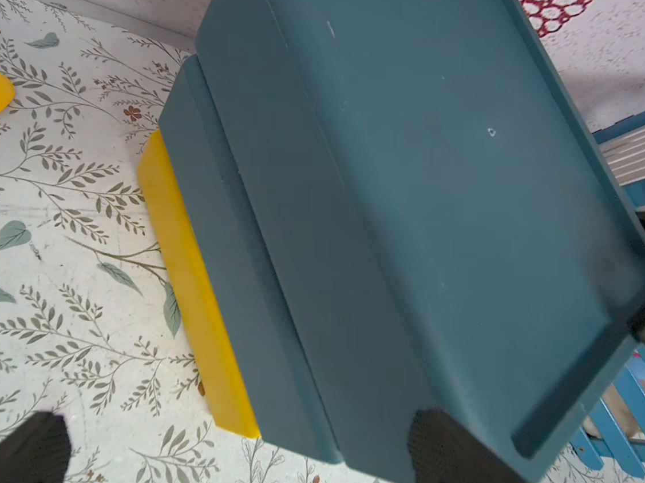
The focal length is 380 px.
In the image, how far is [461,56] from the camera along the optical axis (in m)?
0.21

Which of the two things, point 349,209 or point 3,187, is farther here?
point 3,187

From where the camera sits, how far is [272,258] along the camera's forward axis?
0.19 m

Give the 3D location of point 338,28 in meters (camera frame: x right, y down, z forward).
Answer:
(0.006, -0.085, 0.161)

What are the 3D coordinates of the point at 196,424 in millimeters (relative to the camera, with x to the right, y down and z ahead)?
(-96, 128, 284)

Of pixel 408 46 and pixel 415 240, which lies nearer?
pixel 415 240

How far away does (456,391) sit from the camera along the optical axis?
0.467 feet

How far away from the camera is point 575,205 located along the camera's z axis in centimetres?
22.4

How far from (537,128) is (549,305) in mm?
95

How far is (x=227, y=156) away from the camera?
0.20 metres

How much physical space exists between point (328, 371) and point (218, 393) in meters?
0.12

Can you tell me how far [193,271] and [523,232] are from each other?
189 mm

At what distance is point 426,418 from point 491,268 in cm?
9.0

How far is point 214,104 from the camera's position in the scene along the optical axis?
0.20 m

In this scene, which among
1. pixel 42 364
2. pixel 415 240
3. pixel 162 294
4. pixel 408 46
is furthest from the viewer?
pixel 162 294

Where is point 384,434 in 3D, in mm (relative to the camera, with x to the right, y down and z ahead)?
(22, 71, 166)

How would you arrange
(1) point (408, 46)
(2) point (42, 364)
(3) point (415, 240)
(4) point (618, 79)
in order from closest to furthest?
(3) point (415, 240)
(1) point (408, 46)
(2) point (42, 364)
(4) point (618, 79)

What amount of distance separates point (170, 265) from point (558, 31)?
1.708 feet

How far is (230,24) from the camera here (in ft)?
0.57

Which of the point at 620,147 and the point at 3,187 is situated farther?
the point at 620,147

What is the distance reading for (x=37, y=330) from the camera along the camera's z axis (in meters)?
0.23

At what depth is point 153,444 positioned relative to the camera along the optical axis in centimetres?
26.2

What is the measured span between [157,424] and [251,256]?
0.508ft
